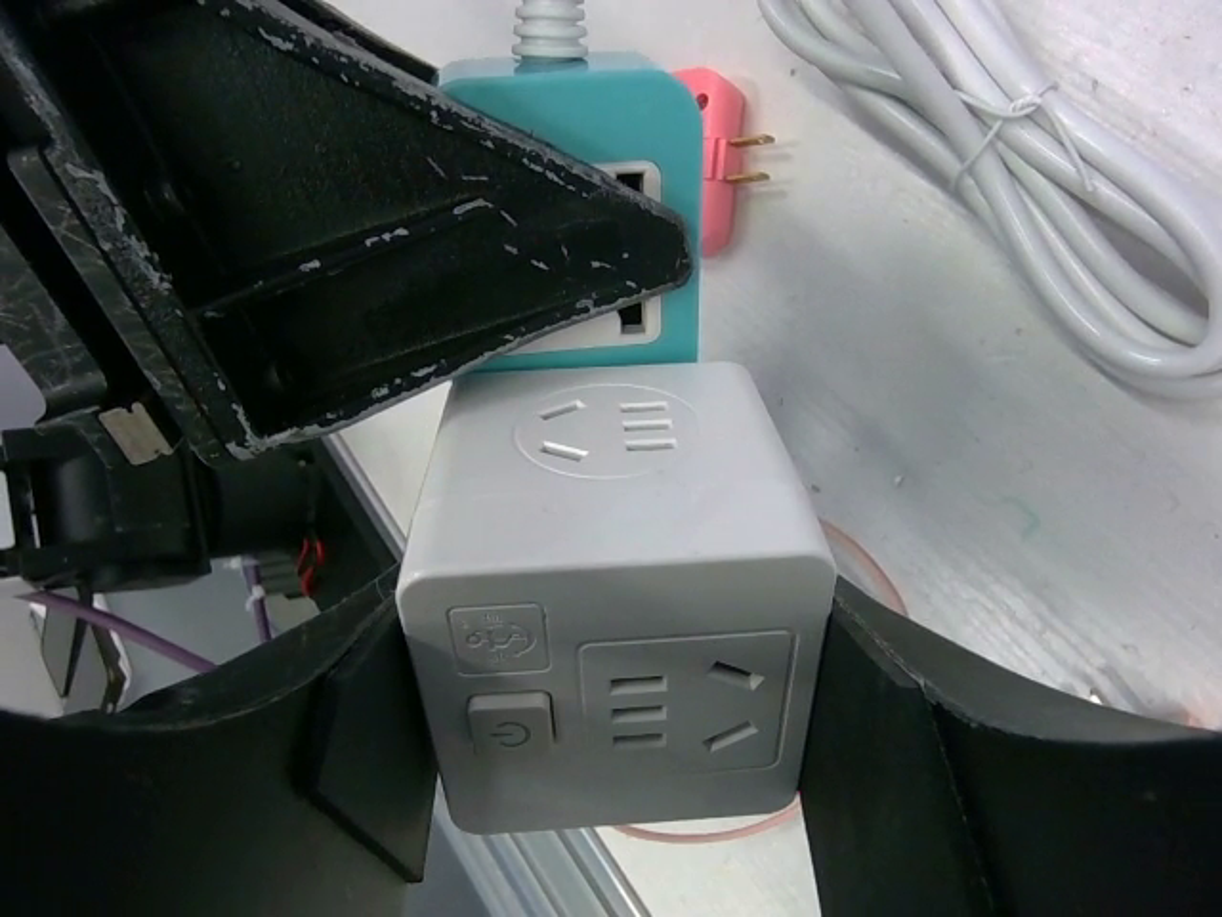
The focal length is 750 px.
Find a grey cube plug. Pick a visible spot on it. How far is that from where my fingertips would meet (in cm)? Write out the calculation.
Where the fingertips would meet: pixel (619, 561), depth ~ 14.9 cm
Grey cube plug: pixel (621, 575), depth ~ 9.8 cm
Ahead = object depth - fingertip depth = 9.8 - 14.9 = -5.1 cm
Right of the fingertips ~ 0.1 cm
Down from the fingertips ~ -0.4 cm
Distance = sqrt(ahead**2 + right**2 + down**2) = sqrt((-5.1)**2 + 0.1**2 + (-0.4)**2) = 5.1 cm
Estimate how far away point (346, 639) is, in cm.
9.4
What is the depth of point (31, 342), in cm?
10.6
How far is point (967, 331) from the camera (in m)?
0.229
